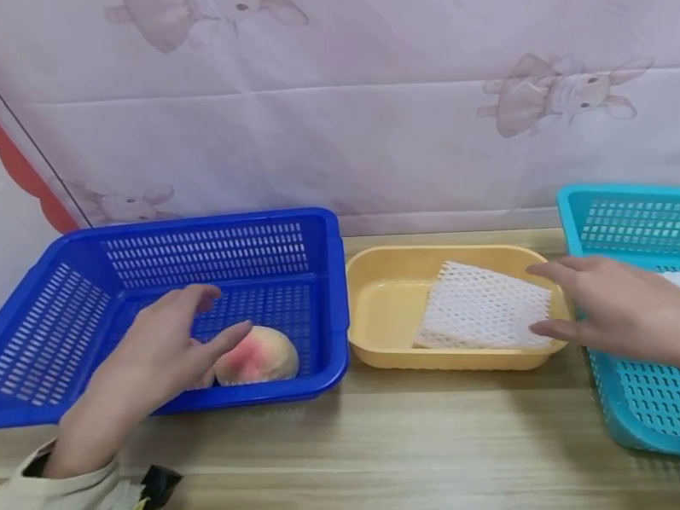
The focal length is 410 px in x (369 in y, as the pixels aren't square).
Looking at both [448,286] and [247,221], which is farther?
[247,221]

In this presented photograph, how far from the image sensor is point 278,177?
21.99 inches

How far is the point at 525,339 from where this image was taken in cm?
39.9

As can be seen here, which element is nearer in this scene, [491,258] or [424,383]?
[424,383]

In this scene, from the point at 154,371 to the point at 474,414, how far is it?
0.305 meters

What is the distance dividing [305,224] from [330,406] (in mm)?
239

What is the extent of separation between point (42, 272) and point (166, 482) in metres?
0.309

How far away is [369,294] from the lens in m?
0.520

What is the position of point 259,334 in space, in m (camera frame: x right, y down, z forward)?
(-0.078, 0.085, 0.404)

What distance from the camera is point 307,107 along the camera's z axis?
0.483 meters

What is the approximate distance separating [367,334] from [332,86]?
0.319 metres

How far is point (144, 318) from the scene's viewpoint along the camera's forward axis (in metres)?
0.311

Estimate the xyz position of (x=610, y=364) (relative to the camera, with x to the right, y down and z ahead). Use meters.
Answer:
(0.218, 0.098, 0.318)

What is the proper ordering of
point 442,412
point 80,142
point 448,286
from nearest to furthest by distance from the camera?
point 442,412 < point 448,286 < point 80,142

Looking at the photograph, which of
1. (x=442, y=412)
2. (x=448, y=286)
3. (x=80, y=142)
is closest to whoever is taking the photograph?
(x=442, y=412)

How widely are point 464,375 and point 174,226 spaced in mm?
401

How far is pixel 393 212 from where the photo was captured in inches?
23.56

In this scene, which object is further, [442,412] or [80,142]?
[80,142]

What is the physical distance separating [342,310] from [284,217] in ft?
0.583

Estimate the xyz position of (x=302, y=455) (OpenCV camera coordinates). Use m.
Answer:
(-0.036, 0.211, 0.395)

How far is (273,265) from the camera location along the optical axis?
0.569 meters

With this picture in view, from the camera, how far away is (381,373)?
44.9 centimetres

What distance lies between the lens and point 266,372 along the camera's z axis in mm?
403
